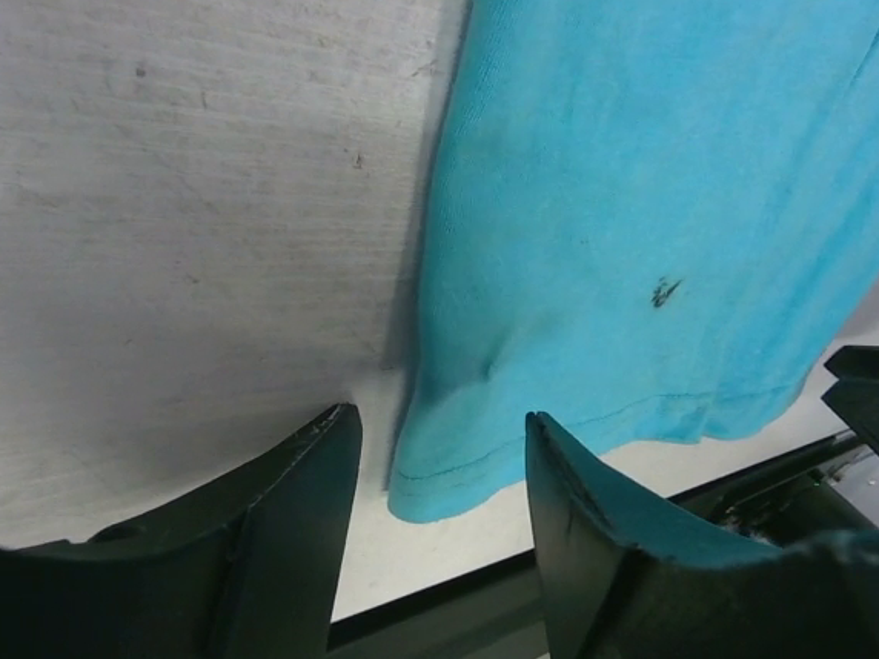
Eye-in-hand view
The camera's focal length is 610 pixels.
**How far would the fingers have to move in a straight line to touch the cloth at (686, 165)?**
Approx. 0.093 m.

